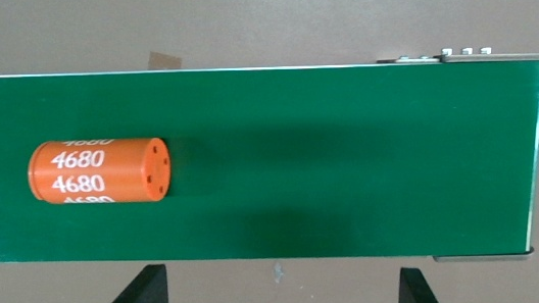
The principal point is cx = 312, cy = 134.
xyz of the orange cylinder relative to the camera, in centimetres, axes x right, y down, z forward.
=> (-14.3, 2.4, 25.5)
